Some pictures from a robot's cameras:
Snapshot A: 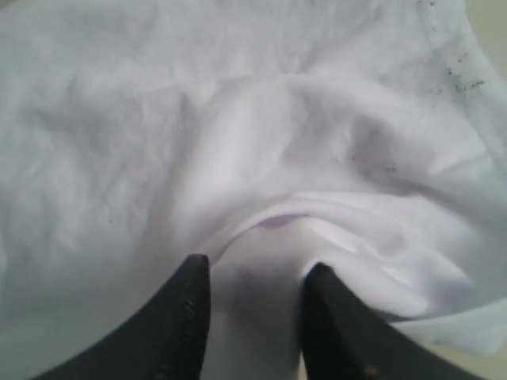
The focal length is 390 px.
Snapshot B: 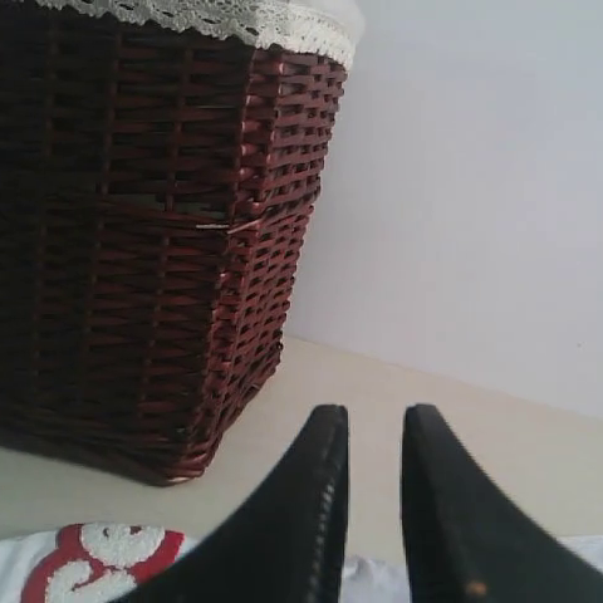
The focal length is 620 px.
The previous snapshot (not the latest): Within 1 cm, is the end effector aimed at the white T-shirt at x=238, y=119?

No.

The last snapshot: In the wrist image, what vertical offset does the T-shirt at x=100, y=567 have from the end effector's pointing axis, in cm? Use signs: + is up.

-19.1

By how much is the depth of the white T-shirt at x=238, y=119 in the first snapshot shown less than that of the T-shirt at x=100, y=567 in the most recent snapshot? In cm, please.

12.0

